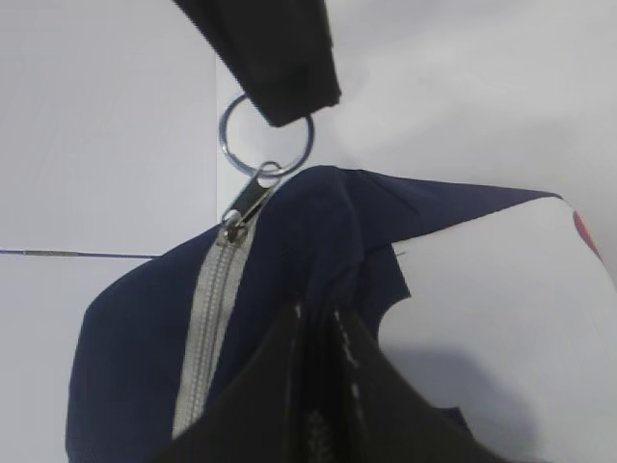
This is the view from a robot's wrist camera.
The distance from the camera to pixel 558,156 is 10.5 inches.
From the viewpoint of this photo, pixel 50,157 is 18.1 inches away.
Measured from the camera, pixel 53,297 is 17.3 inches away.
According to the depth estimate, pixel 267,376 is 3.3 inches from the camera.
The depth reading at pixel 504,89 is 11.6 inches.
